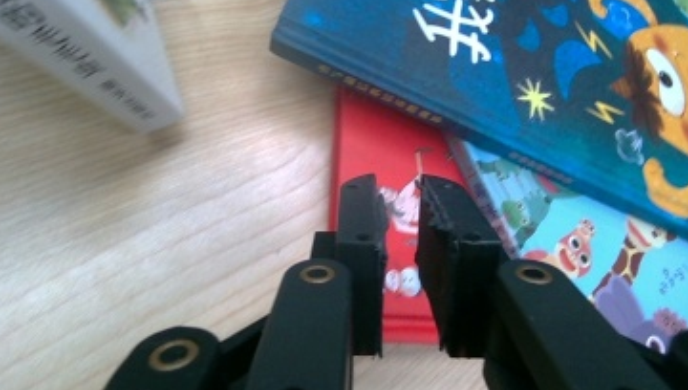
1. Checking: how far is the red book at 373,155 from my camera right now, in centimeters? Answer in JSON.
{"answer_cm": 15.4}
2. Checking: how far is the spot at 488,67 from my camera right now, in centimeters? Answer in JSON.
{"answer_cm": 16.0}
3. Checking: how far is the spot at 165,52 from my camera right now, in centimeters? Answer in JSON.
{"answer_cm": 14.4}
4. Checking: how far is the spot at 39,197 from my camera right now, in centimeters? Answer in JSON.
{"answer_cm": 12.9}
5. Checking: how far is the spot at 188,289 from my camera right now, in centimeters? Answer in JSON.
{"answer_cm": 13.2}
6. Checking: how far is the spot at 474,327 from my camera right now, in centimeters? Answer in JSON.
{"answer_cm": 7.9}
